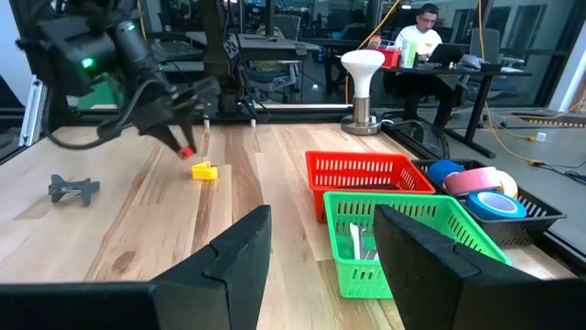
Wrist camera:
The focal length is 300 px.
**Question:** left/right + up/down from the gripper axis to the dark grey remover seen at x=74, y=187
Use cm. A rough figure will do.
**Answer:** It's 31 centimeters left and 11 centimeters down in the gripper's frame.

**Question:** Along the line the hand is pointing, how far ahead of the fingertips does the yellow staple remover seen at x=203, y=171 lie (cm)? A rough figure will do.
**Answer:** 34 centimeters more.

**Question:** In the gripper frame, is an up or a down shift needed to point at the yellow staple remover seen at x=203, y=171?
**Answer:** The gripper should go down.

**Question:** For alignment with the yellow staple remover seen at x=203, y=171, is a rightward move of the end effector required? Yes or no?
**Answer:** no

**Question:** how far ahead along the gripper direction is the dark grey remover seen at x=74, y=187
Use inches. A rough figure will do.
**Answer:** Approximately 10 inches.

